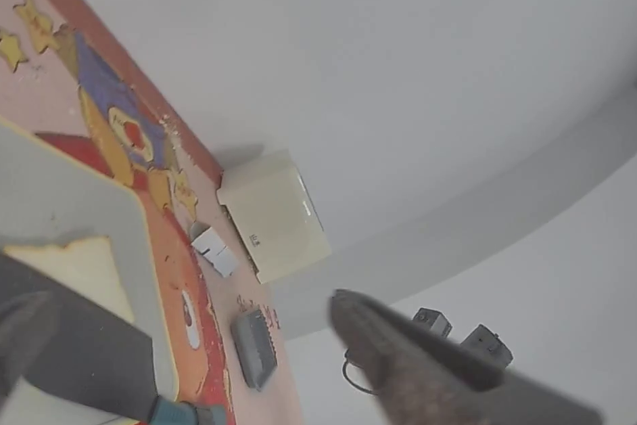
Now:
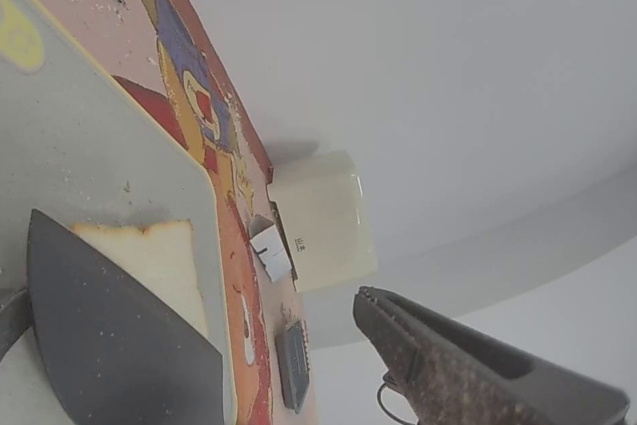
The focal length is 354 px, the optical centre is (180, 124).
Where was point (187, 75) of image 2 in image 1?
[113, 111]
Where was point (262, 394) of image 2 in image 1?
[214, 374]
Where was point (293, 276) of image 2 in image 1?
[253, 269]
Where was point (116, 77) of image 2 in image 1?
[37, 133]
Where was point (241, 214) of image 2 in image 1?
[180, 222]
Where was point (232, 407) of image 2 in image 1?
[172, 381]
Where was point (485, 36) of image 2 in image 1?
[401, 25]
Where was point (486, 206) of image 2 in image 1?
[445, 176]
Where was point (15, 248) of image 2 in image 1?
out of view
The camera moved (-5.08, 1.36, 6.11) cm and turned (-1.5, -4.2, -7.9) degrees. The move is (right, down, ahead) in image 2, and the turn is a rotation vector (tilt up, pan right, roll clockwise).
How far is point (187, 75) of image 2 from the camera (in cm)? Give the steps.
In image 1: (113, 111)
Lens distortion: small
Without the rotation = (113, 111) rotated by (1.5, 4.2, 7.9) degrees = (142, 95)
Disparity in x = 142 - 187 = -45 px
Pixels from centre = 142 - 180 = -38 px
Depth = (focal length * move right - pixels from centre * move ahead) / disparity = (354 * (-5.08) - (-38) * 6.11) / (-45) = (-1798.32 - (-232.18)) / (-45) = -1566.14 / (-45) = 34.8 cm
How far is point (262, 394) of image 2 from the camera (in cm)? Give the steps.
In image 1: (214, 374)
Lens distortion: too large to triangulate
Depth ~ 27.8 cm
